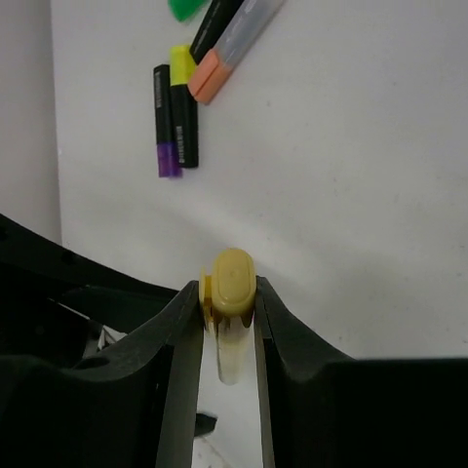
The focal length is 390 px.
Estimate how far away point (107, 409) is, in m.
0.050
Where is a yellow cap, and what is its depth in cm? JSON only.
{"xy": [181, 62], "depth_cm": 32.9}
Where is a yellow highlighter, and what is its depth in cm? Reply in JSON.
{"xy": [227, 292], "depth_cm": 12.2}
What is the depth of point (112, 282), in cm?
18.9
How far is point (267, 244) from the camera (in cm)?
30.8
